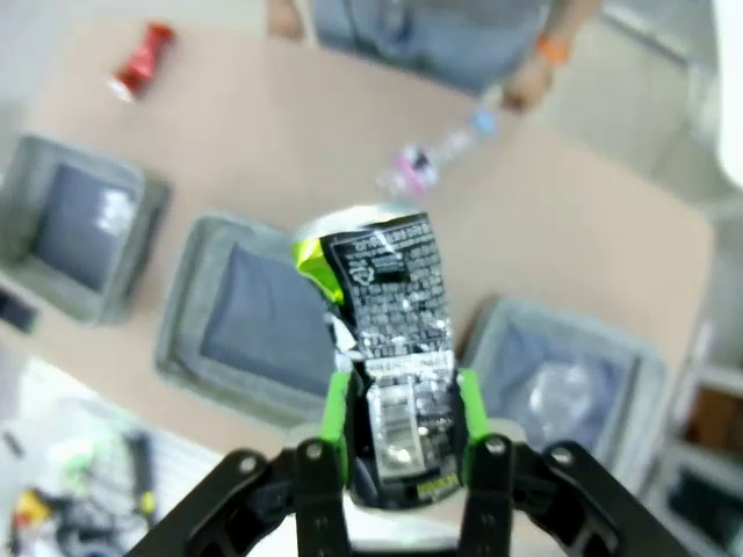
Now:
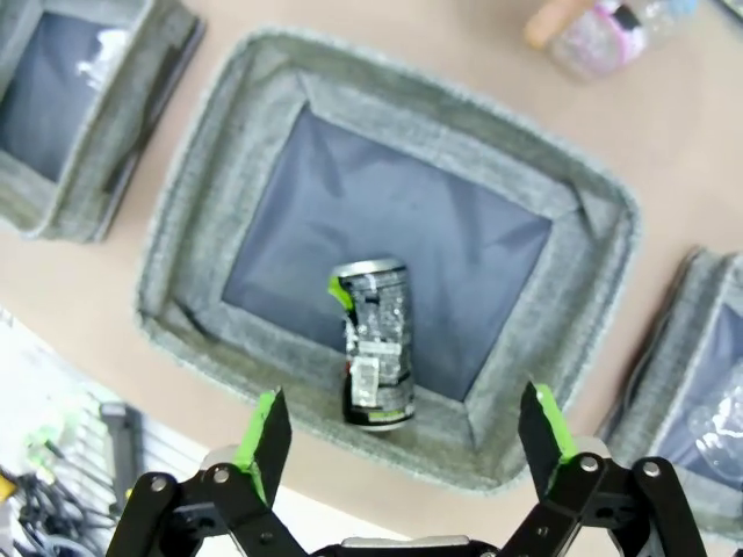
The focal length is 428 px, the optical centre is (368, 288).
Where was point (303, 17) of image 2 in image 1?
[229, 181]
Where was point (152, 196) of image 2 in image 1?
[154, 296]
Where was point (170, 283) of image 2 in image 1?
[170, 347]
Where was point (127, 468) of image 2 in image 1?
[142, 479]
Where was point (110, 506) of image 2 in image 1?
[132, 510]
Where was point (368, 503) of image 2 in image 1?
hidden
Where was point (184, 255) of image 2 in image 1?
[177, 332]
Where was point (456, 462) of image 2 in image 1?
hidden
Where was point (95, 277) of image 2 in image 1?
[122, 346]
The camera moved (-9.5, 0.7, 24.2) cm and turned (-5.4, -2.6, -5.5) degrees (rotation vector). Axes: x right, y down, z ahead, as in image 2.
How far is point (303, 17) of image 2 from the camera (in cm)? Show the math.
In image 1: (229, 181)
Lens distortion: too large to triangulate
Estimated depth ~ 29.8 cm
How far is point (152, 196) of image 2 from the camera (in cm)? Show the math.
In image 1: (154, 296)
Lens distortion: too large to triangulate
Estimated depth ~ 31.9 cm
